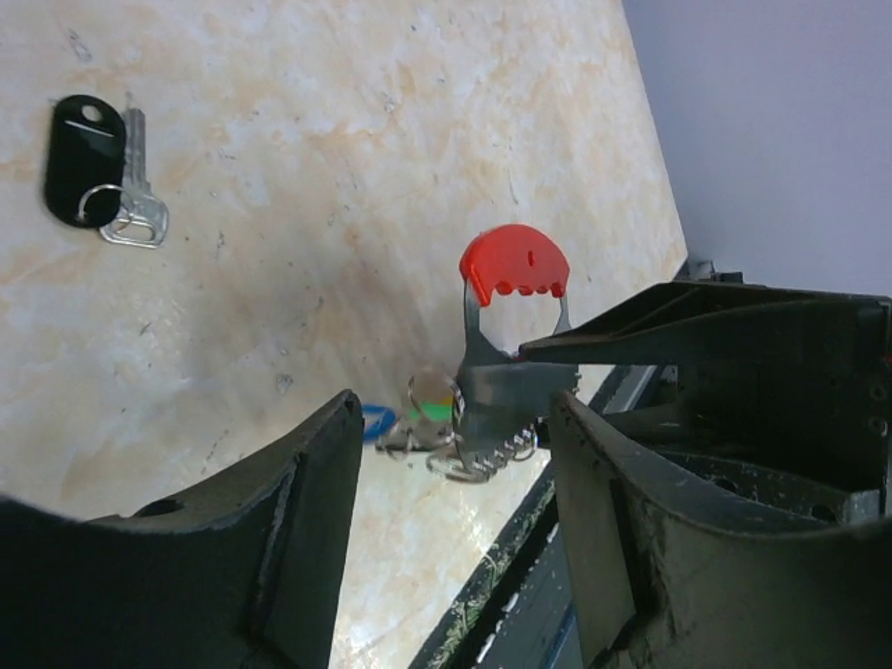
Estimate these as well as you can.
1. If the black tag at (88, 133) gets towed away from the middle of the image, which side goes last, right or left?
right
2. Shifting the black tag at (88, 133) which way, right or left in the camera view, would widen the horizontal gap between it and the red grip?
left
